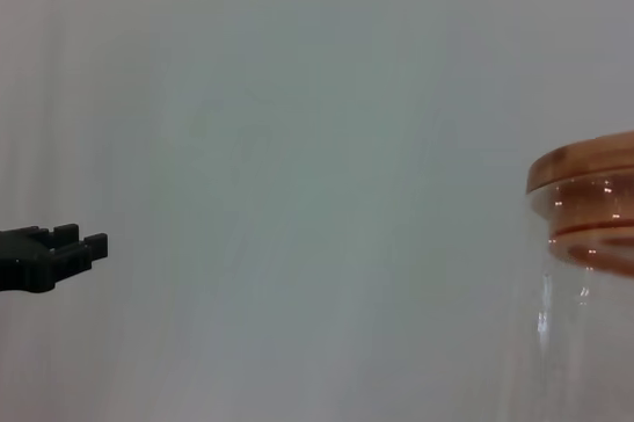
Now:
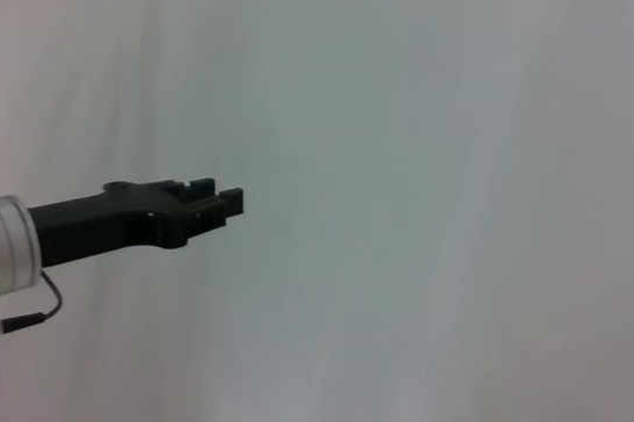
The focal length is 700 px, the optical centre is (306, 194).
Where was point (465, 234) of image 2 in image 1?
[322, 278]
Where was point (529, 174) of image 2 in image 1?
[376, 224]
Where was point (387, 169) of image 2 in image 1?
[255, 219]
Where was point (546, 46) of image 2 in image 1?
[390, 114]
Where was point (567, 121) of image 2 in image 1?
[407, 178]
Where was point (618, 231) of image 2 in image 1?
[448, 274]
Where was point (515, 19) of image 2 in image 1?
[364, 89]
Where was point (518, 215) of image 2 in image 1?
[367, 260]
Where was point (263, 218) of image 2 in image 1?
[140, 264]
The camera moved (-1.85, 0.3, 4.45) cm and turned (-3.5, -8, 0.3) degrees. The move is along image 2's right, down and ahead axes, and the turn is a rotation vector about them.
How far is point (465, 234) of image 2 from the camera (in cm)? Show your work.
In image 1: (322, 278)
Lens distortion: small
Corrected for the turn = (322, 278) rotated by (3.5, 8, -0.3) degrees = (421, 235)
Shift in x = 421 - 465 = -44 px
Pixels from centre = 421 - 306 = 115 px
Depth = (focal length * move right - pixels from centre * move ahead) / shift = (700 * (-1.85) - 115 * 4.45) / (-44) = (-1295 - 511.75) / (-44) = -1806.75 / (-44) = 41.1 cm
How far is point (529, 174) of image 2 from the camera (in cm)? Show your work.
In image 1: (376, 224)
Lens distortion: small
Corrected for the turn = (376, 224) rotated by (3.5, 8, -0.3) degrees = (477, 181)
Shift in x = 477 - 529 = -52 px
Pixels from centre = 477 - 306 = 171 px
Depth = (focal length * move right - pixels from centre * move ahead) / shift = (700 * (-1.85) - 171 * 4.45) / (-52) = (-1295 - 760.95) / (-52) = -2055.95 / (-52) = 39.5 cm
